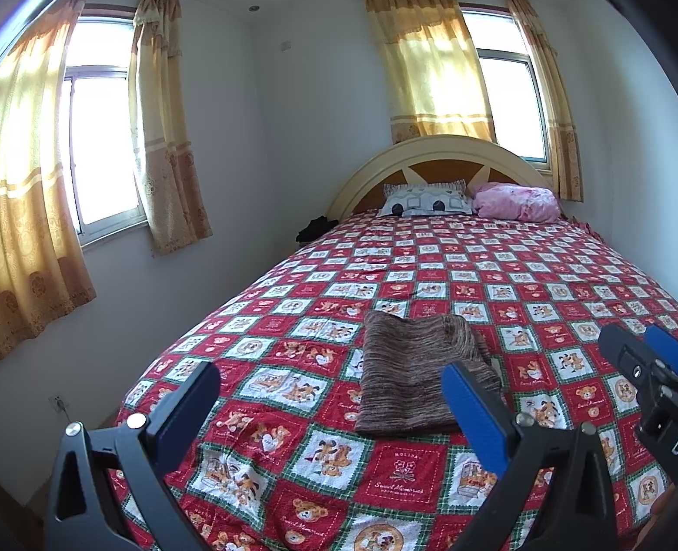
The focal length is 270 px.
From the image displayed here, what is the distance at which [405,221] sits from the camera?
60.02 inches

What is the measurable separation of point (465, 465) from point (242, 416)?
318 millimetres

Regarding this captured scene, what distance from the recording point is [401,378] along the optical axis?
1.162ft

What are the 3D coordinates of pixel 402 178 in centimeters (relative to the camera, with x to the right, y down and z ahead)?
(47.0, -71.8, 183.8)

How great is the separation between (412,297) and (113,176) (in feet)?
4.988

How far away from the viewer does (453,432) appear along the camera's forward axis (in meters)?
0.277

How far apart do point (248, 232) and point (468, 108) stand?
6.248 feet

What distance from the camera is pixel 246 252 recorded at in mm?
1883

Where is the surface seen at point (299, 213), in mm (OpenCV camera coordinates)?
(-332, -536, 2225)

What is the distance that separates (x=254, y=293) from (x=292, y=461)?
0.622 m

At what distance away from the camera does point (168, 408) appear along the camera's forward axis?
0.068 m

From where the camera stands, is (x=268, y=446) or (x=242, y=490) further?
(x=268, y=446)

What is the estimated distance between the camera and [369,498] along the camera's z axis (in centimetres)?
21.4

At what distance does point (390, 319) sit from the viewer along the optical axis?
491mm

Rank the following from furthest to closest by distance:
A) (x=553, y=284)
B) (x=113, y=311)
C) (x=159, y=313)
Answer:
(x=159, y=313) → (x=113, y=311) → (x=553, y=284)

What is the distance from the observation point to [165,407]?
2.68 inches

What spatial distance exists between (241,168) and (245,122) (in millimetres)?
420

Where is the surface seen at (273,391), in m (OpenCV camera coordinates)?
(-0.104, 0.186, 0.391)

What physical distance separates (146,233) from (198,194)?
0.389 m

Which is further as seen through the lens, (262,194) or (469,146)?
(262,194)

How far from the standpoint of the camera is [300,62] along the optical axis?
171.8 centimetres

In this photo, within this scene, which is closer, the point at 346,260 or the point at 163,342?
the point at 346,260

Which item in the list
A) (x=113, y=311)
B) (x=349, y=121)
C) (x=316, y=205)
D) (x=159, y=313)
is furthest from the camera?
(x=316, y=205)
